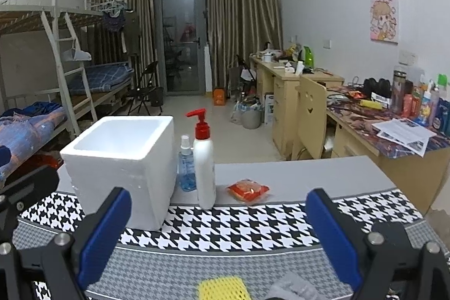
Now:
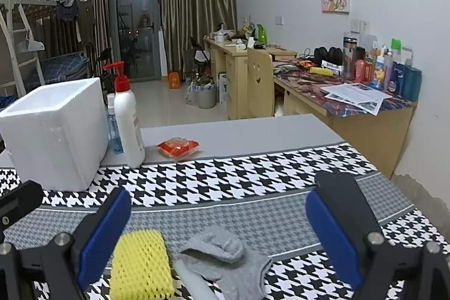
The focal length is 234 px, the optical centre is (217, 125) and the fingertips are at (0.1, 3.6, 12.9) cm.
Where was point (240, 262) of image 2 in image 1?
out of view
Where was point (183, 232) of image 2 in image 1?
[260, 277]
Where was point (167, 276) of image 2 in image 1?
out of view
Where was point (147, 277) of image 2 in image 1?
out of view
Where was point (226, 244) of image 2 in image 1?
[302, 291]
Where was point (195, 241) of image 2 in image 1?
[278, 289]
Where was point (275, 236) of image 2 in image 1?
[338, 282]
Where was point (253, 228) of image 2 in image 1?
[321, 274]
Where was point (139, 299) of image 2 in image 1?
out of view
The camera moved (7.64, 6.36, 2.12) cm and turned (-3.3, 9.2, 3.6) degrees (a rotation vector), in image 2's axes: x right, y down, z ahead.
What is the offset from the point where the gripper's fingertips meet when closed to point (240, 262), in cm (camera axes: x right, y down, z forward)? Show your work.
In image 1: out of view, so can't triangulate
Depth by eye ≈ 24.3 cm
Right of the camera ≈ 2.7 cm
Down from the camera ≈ 16.3 cm
From the fingertips = (right, down, depth) − fingertips = (2.7, 16.3, 24.3) − (0.1, 3.6, 12.9) = (2.6, 12.7, 11.4) cm
Between the fingers? no
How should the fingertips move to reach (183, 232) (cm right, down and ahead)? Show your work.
In image 1: (260, 277)
Lens distortion: too large to triangulate
Depth by eye ≈ 29.4 cm
Right of the camera ≈ -4.7 cm
Down from the camera ≈ 14.6 cm
From the fingertips = (right, down, depth) − fingertips = (-4.7, 14.6, 29.4) − (0.1, 3.6, 12.9) = (-4.8, 11.0, 16.5) cm
Between the fingers? no
